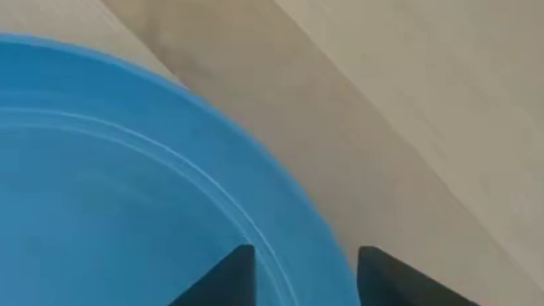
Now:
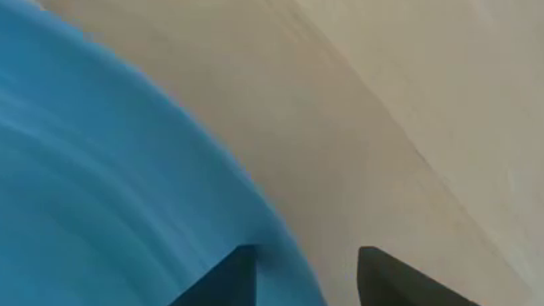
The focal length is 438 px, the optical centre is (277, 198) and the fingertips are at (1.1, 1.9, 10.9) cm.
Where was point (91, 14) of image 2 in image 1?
[211, 87]
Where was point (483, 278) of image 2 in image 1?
[507, 289]
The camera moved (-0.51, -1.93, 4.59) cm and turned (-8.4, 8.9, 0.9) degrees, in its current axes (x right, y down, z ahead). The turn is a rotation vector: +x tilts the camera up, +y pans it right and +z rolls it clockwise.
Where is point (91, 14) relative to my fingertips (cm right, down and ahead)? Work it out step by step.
Same point in image 1: (211, 87)
Lens distortion: small
Without the rotation = (211, 87) rotated by (8.4, -8.9, -0.9) degrees = (131, 11)
Parallax in x = 131 − 91 = 40 px
Pixels from centre = 131 − 277 = -146 px
Depth = (focal length × move right − pixels from centre × move ahead) / parallax = (438 × (-0.51) − (-146) × 4.59) / 40 = (-223.38 − (-670.14)) / 40 = 446.76 / 40 = 11.2 cm
Right of the camera = (x − centre x) × depth / focal length = (91 − 277) × 11.2 / 438 = -4.8 cm
Down from the camera = (y − centre y) × depth / focal length = (14 − 198) × 11.2 / 438 = -4.7 cm
From the fingertips = (right, down, depth) − fingertips = (-4.8, -4.7, 11.2) − (1.1, 1.9, 10.9) = (-5.9, -6.6, 0.3) cm
Between the fingers? no
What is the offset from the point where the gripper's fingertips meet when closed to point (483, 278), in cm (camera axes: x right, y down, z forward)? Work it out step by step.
Same point in image 1: (507, 289)
Lens distortion: small
Without the rotation = (507, 289) rotated by (8.4, -8.9, -0.9) degrees = (424, 217)
Parallax in y = 217 − 278 = -61 px
Pixels from centre = 217 − 198 = 19 px
Depth = (focal length × move down − pixels from centre × move ahead) / parallax = (438 × (-1.93) − 19 × 4.59) / (-61) = (-845.34 − 87.21) / (-61) = -932.55 / (-61) = 15.3 cm
Right of the camera = (x − centre x) × depth / focal length = (483 − 277) × 15.3 / 438 = 7.2 cm
Down from the camera = (y − centre y) × depth / focal length = (278 − 198) × 15.3 / 438 = 2.8 cm
From the fingertips = (right, down, depth) − fingertips = (7.2, 2.8, 15.3) − (1.1, 1.9, 10.9) = (6.1, 0.9, 4.4) cm
Between the fingers? no
